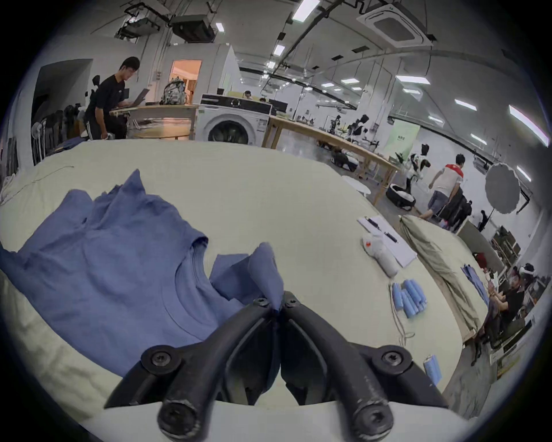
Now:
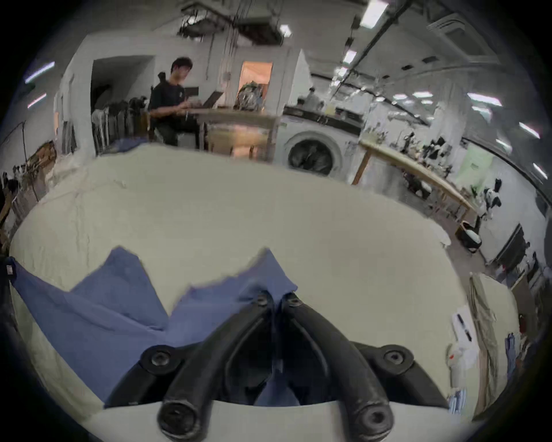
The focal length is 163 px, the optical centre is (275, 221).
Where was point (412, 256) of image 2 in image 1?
[306, 182]
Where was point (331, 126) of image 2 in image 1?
[244, 107]
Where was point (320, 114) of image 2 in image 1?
[234, 97]
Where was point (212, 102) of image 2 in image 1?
[140, 100]
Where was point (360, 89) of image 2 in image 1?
[291, 81]
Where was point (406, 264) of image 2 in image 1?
[297, 185]
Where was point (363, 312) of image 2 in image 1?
[247, 204]
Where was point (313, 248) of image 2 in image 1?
[209, 175]
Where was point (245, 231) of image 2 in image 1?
[160, 172]
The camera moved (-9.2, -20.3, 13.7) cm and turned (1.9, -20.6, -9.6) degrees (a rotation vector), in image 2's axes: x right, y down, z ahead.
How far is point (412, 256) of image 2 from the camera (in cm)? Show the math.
In image 1: (306, 182)
Lens distortion: too large to triangulate
Depth by eye ≈ 40.0 cm
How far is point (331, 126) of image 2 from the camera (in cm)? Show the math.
In image 1: (244, 107)
Lens distortion: too large to triangulate
Depth by eye ≈ 96.5 cm
